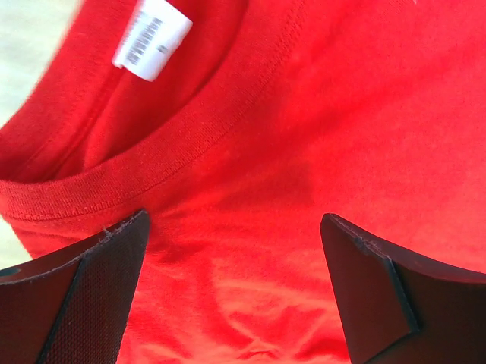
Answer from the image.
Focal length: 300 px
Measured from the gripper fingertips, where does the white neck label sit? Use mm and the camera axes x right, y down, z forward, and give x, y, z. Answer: (-30, -81, -31)
